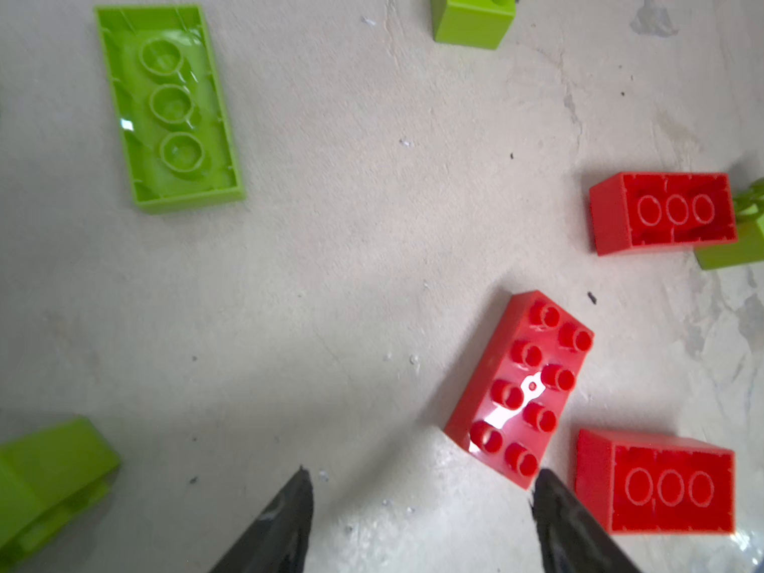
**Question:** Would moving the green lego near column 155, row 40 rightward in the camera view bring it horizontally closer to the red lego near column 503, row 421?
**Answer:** Yes

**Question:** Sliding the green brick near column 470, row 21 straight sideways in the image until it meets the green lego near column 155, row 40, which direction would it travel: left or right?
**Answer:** Left

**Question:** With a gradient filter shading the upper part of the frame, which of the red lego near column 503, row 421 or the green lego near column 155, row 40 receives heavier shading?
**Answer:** The green lego

